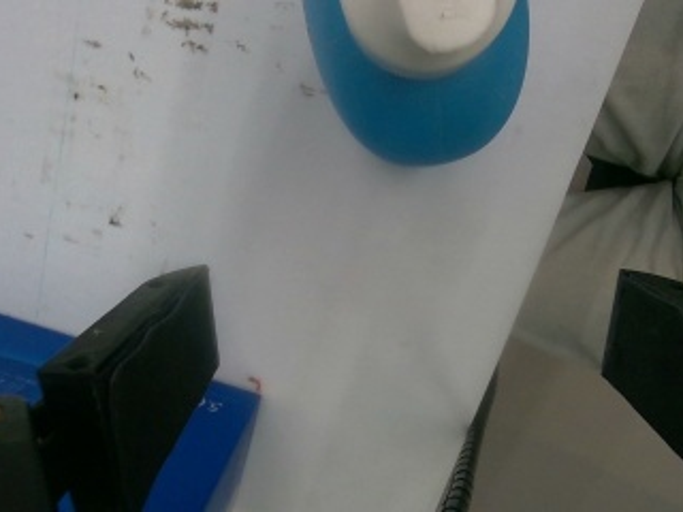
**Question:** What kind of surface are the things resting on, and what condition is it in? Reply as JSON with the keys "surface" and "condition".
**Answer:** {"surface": "flat white tabletop", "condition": "scuffed with dark marks"}

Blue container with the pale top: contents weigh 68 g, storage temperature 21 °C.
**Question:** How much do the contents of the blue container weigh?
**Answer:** The contents weigh 68 g.

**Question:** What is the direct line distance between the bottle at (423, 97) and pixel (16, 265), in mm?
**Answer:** 313 mm

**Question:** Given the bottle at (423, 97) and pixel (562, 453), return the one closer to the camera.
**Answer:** the bottle at (423, 97)

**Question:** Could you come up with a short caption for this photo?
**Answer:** Gripper above a marked white tabletop

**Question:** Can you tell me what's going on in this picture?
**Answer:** Two dark gripper fingers reach over a white surface that holds a blue bottle with a white cap and a flat blue object, with beige fabric visible off to the right.

